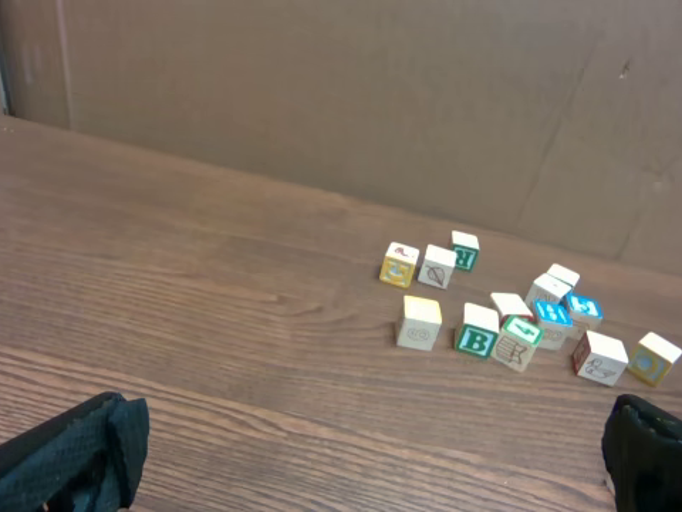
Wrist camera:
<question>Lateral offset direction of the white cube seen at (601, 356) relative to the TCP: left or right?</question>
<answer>Right</answer>
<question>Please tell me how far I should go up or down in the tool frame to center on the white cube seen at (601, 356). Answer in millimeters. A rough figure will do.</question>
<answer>Down: 168 millimeters</answer>
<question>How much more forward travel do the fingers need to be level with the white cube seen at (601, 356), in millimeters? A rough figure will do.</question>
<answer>234 millimeters</answer>
